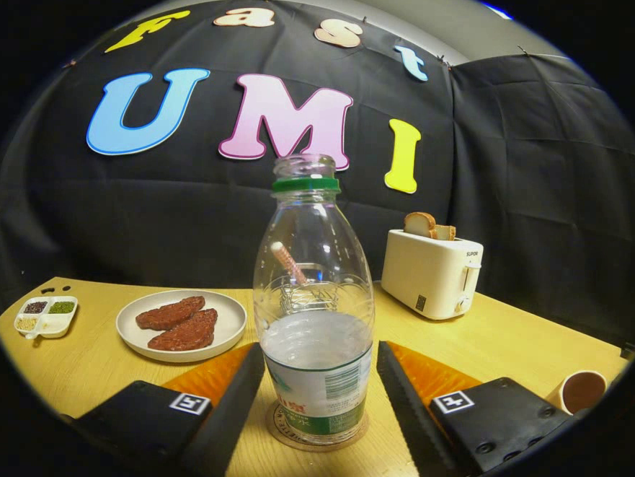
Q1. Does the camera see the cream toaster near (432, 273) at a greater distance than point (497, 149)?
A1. No.

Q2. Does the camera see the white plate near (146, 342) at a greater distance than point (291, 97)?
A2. No.

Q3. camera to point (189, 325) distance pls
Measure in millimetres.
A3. Approximately 270 millimetres.

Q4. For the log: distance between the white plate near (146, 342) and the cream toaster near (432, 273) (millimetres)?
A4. Approximately 456 millimetres.

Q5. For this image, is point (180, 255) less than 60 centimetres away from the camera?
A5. Yes.

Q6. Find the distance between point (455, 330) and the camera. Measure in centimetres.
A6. Approximately 33.2 centimetres.

